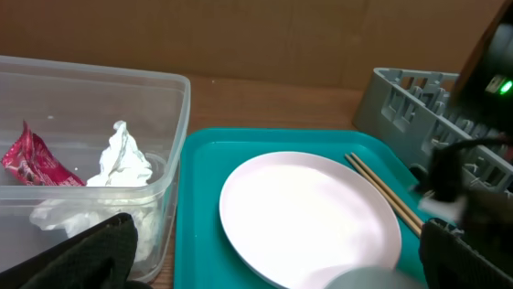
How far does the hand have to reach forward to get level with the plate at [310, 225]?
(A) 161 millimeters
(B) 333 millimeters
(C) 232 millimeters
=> A
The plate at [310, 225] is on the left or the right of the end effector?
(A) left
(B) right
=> B
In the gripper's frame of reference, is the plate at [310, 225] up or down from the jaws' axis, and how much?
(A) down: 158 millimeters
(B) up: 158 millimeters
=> A
